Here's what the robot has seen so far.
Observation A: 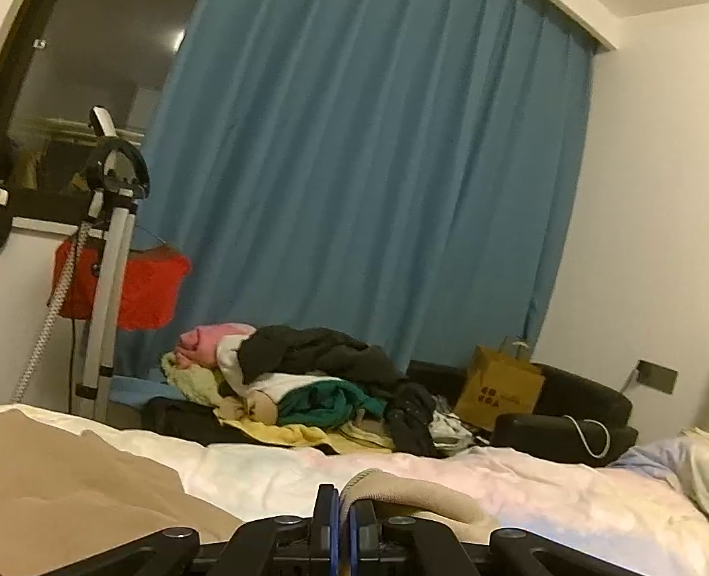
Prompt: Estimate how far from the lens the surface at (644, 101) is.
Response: roughly 1896 mm

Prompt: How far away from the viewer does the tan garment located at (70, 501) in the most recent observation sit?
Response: roughly 310 mm

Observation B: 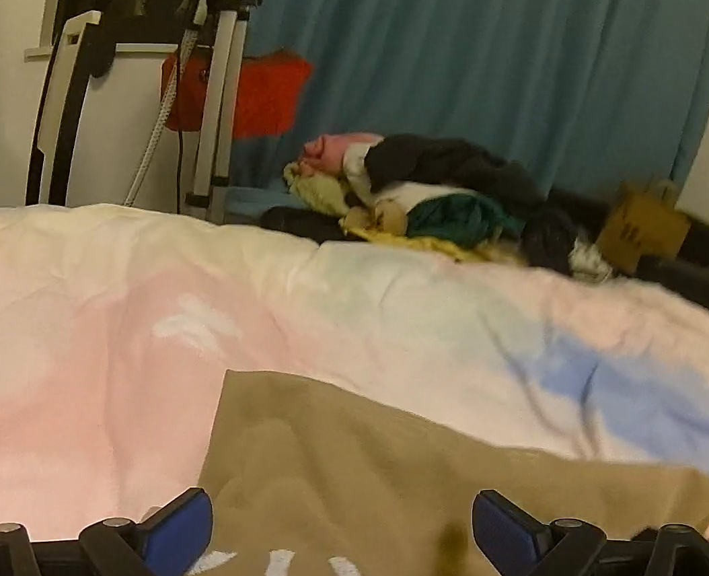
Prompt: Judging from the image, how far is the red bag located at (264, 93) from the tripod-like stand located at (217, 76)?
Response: roughly 198 mm

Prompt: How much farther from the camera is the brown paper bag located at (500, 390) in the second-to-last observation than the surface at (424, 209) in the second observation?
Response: 587 mm

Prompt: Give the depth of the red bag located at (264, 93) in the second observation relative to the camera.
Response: roughly 1086 mm

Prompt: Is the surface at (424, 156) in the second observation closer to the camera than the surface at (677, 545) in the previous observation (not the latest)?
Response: no

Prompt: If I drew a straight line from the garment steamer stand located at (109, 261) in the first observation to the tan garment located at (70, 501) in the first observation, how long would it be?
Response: roughly 728 mm

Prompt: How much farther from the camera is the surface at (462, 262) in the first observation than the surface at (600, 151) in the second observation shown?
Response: 324 mm

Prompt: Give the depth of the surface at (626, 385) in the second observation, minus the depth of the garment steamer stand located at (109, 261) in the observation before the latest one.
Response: -520 mm

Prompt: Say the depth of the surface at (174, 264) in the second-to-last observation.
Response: roughly 1162 mm

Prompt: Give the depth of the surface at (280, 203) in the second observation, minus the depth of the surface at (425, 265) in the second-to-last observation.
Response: -563 mm

